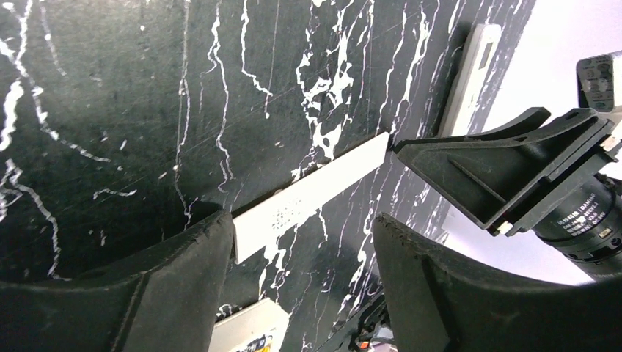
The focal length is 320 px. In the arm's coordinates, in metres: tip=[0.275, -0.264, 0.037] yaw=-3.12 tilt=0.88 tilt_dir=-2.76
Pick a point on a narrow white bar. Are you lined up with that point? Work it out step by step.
Narrow white bar: pixel (294, 203)
Spot straight below the gripper: (262, 194)
Gap right in the picture ≈ 0.020 m
Gap up in the picture ≈ -0.015 m
Picture right, in the arm's axes = (cos(yaw), sin(yaw)) = (cos(-3.12), sin(-3.12)) = (-1.000, -0.022)
Picture up, in the arm's axes = (-sin(yaw), cos(yaw)) = (0.022, -1.000)
Move = gap right · picture right + gap up · picture up = 0.020 · (-1.000, -0.022) + (-0.015) · (0.022, -1.000) = (-0.020, 0.015) m
Goal = tip + move = (0.275, -0.264) + (-0.020, 0.015) = (0.255, -0.249) m
Distance to move = √((-0.020)² + 0.015²) = 0.025 m
Lined up (within 0.02 m)? 0.025 ≥ 0.02, so no
